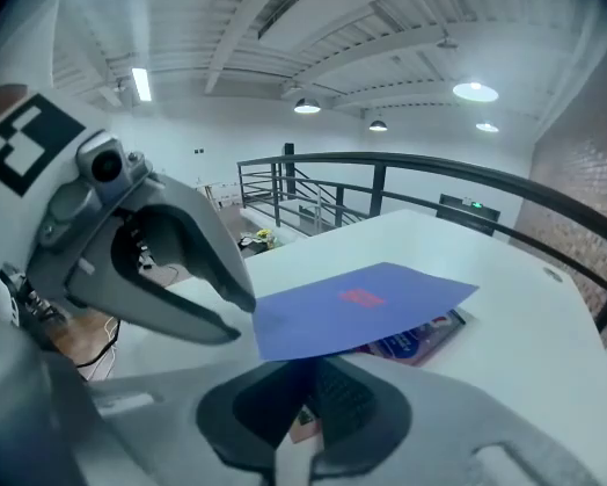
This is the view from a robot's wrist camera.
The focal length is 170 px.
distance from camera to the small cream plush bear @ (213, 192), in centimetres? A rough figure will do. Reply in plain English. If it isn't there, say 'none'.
none
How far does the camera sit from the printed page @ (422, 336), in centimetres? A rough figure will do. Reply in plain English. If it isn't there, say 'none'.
The depth is 15 cm.
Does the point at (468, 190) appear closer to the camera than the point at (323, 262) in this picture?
nope
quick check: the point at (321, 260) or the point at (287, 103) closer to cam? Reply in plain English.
The point at (321, 260), I think.
